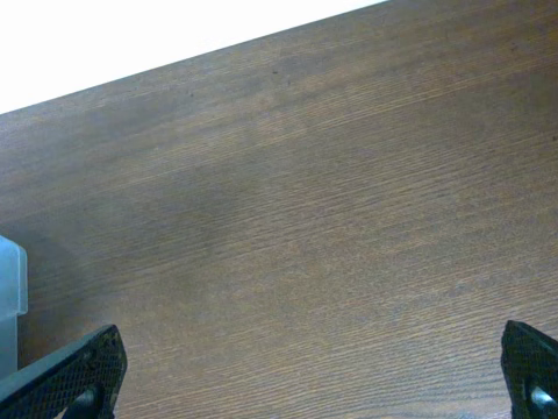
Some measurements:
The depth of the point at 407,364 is 11.1 inches.
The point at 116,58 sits 17.1 inches from the camera.
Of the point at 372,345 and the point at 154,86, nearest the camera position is the point at 372,345.
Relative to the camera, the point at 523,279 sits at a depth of 11.4 inches.
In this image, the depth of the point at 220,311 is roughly 12.8 inches.
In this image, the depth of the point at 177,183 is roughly 15.1 inches.
